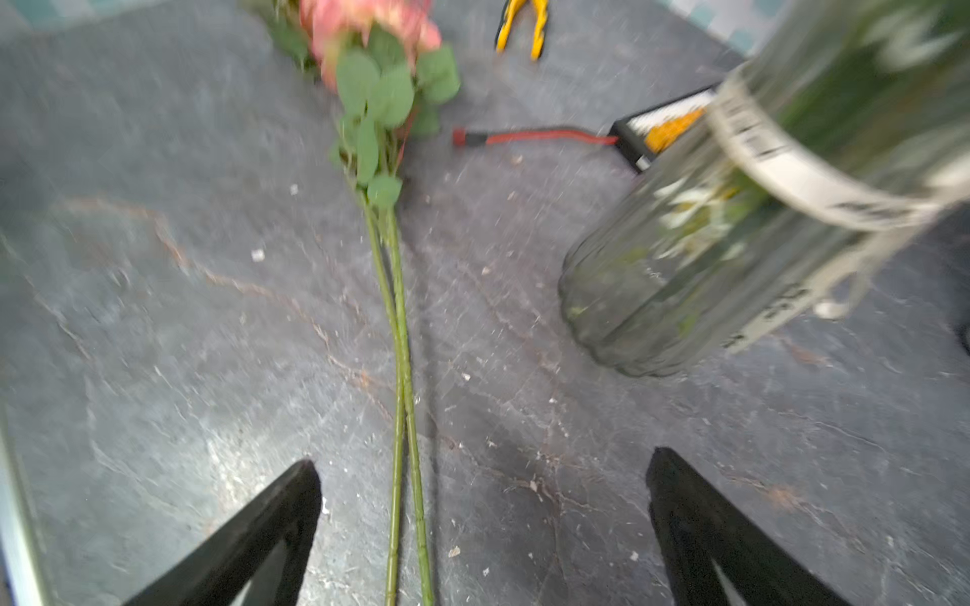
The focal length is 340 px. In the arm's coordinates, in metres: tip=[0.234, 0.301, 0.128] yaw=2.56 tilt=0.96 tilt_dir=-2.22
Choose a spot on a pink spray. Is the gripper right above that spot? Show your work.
Pink spray: at (402, 342)
Where the gripper would land: (461, 488)
Error right in the image ≈ -0.041 m
Error up in the image ≈ 0.079 m
Image right, in the arm's axes = (cos(yaw), sin(yaw)) = (cos(2.56), sin(2.56)) = (-0.836, 0.549)
Image up, in the arm's axes = (-sin(yaw), cos(yaw)) = (-0.549, -0.836)
Move = error right · image right + error up · image up = -0.041 · (-0.836, 0.549) + 0.079 · (-0.549, -0.836) = (-0.009, -0.089) m
Target = tip + move = (0.234, 0.301) + (-0.009, -0.089) = (0.225, 0.212) m
Length of the move = √((-0.009)² + (-0.089)²) = 0.089 m
Lined up (within 0.02 m)? 0.089 ≥ 0.02, so no
